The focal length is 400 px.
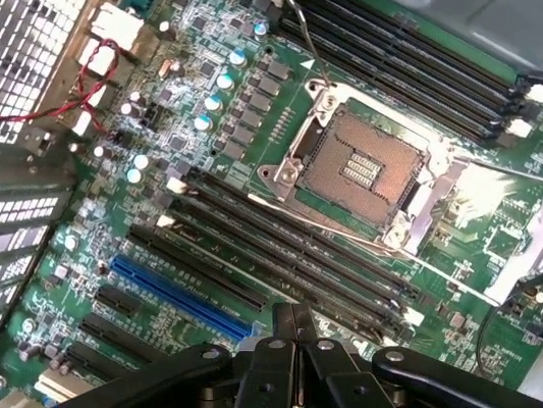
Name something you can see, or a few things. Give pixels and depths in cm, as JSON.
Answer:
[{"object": "motherboard", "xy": [241, 172], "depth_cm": 23.2}, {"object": "processor socket", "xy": [364, 162], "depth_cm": 23.0}]

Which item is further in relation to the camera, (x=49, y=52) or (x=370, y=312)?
(x=370, y=312)

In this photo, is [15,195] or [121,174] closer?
[15,195]

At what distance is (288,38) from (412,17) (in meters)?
0.070

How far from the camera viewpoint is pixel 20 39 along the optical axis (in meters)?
0.166

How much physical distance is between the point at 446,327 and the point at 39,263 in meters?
0.246

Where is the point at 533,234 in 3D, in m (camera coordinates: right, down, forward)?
(0.114, 0.013, 0.177)

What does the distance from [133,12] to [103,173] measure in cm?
9.4

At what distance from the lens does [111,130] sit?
9.19 inches

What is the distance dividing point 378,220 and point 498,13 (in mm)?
118

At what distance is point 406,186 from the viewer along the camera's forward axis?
0.228 m

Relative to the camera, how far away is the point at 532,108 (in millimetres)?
210

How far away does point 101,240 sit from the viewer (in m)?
0.237

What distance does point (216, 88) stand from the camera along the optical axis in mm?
230

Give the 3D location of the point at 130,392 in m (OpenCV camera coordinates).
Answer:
(-0.030, 0.041, 0.085)

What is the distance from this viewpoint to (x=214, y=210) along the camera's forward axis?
232 millimetres

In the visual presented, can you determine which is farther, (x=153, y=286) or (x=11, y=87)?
(x=153, y=286)

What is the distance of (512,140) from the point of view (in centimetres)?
21.2
